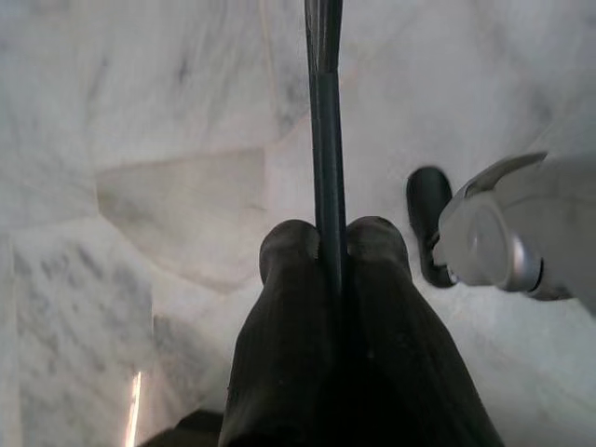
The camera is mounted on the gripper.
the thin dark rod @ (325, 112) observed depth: 87mm
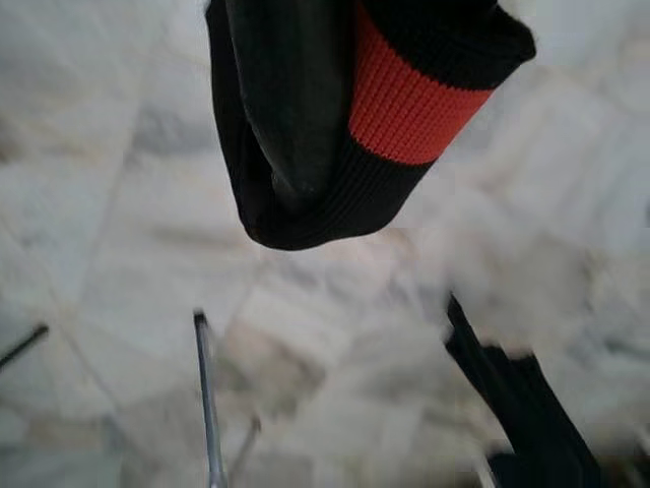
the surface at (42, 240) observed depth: 789mm
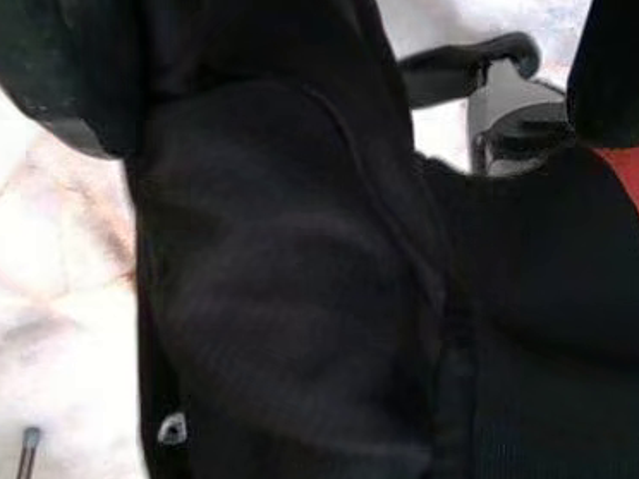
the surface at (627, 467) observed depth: 118mm
